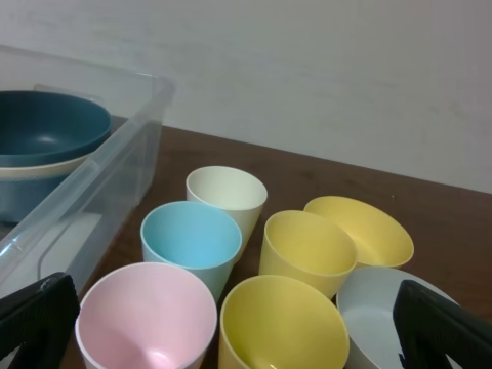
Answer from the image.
If you edit the photo so the yellow cup @ column 282, row 324 and the pink cup @ column 148, row 317 trade places, would the pink cup @ column 148, row 317 then be on the right or left of the yellow cup @ column 282, row 324? -> Right.
In this photo, which way should my eyes move to go from the yellow cup @ column 282, row 324 to the pink cup @ column 148, row 317, left or right? -> Left.
